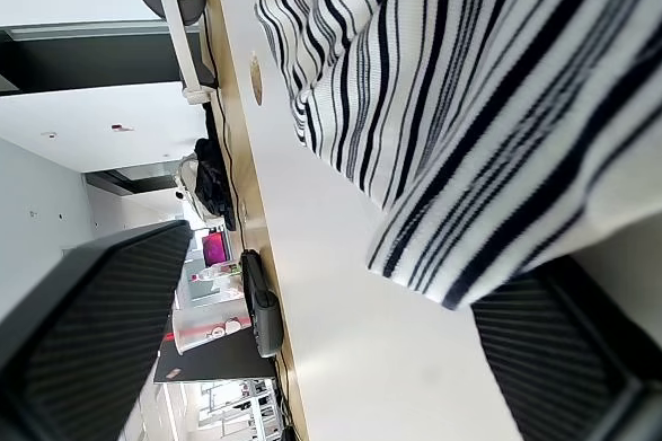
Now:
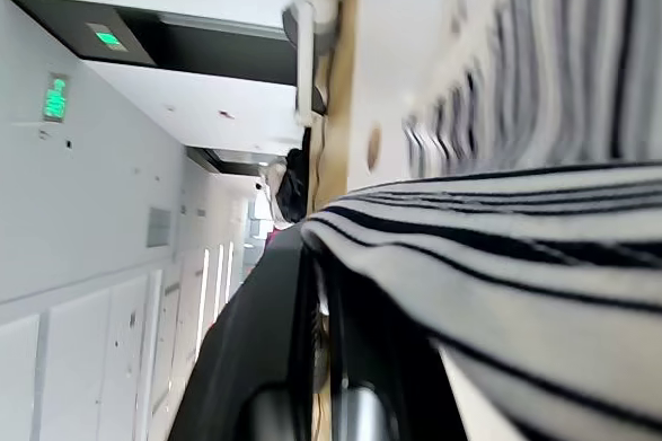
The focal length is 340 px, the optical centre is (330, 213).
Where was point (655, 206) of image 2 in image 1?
moved
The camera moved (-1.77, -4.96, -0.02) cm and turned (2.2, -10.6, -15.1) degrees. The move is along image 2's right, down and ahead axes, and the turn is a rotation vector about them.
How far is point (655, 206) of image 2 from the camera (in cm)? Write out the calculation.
Match in image 1: it moved, so can't triangulate
Estimated depth ~ 7.0 cm
